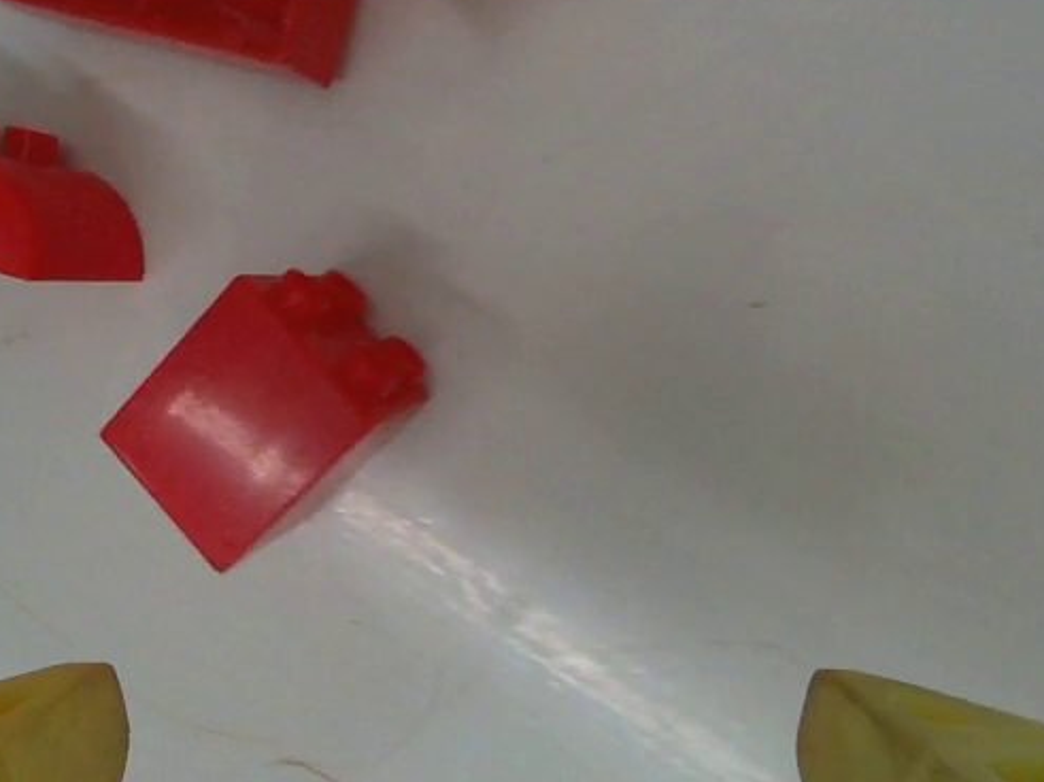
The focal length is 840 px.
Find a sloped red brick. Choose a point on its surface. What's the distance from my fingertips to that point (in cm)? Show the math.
Where the fingertips would meet: at (465, 708), depth ≈ 9.4 cm
Sloped red brick: at (262, 413), depth ≈ 13.0 cm
Forward = object depth - fingertip depth = 13.0 - 9.4 = 3.6 cm
Right of the fingertips ≈ -3.1 cm
Down from the fingertips ≈ -3.3 cm
Total distance = √(forward² + right² + down²) = √(3.6² + (-3.1)² + (-3.3)²) = 5.8 cm
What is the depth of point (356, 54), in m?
0.149
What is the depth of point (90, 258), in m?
0.152
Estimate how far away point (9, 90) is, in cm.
16.9
